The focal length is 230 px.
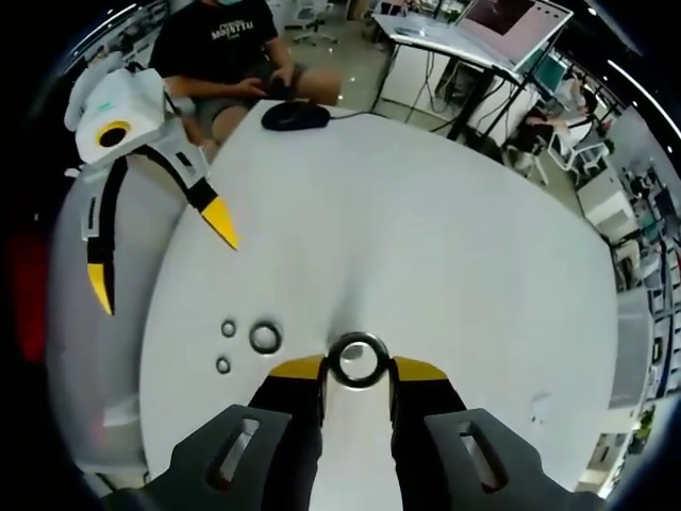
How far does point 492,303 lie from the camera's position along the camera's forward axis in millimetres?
257

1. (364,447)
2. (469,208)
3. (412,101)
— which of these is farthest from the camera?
(412,101)

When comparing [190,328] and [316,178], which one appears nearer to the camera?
[190,328]

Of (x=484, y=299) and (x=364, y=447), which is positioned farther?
(x=484, y=299)

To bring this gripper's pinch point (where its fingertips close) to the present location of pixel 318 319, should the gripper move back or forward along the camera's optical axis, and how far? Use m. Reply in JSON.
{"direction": "forward", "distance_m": 0.099}

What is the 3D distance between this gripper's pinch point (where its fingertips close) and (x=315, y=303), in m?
0.112

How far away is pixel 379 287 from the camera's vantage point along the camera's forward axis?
0.800 feet

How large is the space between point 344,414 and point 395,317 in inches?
4.68

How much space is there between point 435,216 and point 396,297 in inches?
5.00

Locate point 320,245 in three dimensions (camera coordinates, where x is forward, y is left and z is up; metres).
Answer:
(0.252, 0.031, 0.017)

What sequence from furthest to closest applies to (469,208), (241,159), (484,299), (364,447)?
(469,208), (241,159), (484,299), (364,447)

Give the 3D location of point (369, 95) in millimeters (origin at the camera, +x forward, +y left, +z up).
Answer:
(1461, -167, 1325)

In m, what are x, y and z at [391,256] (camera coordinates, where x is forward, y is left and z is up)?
(0.258, -0.049, 0.005)

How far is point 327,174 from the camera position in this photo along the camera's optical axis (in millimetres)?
286

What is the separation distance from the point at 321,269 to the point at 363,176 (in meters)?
0.142

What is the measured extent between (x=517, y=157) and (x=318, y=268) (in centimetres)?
184.5

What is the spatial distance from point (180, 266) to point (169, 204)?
0.292 ft

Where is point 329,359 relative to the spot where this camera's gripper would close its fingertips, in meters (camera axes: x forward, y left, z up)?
(-0.006, 0.015, 0.006)

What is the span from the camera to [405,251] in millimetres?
263

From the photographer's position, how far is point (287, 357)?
0.682 ft

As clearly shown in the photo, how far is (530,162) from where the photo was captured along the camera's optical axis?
3.829 ft

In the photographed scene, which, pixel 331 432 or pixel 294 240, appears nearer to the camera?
pixel 331 432

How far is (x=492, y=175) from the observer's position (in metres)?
0.342

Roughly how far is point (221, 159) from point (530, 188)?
1.938ft

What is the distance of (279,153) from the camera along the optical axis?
290 mm

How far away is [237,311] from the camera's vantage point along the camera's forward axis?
0.215 meters

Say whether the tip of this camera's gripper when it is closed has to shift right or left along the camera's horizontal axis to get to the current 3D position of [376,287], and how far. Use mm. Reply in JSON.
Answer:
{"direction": "right", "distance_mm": 26}
